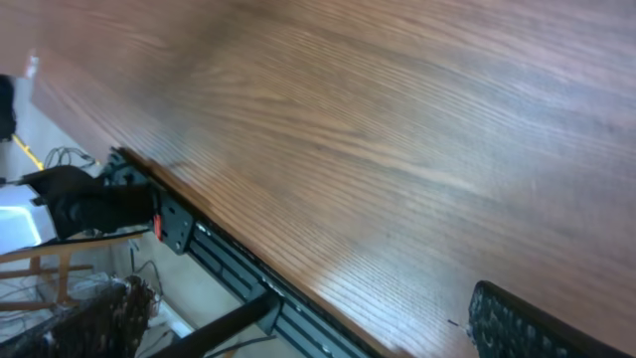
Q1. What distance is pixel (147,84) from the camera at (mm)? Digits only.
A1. 537

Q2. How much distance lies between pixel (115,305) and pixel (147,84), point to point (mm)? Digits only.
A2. 549

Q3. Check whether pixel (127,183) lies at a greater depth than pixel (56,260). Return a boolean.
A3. false

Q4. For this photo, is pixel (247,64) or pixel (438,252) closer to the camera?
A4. pixel (438,252)

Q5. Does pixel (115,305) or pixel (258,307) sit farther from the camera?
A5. pixel (258,307)

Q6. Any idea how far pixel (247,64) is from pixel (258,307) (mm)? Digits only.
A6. 310

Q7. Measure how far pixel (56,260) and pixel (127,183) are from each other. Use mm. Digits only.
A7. 1540

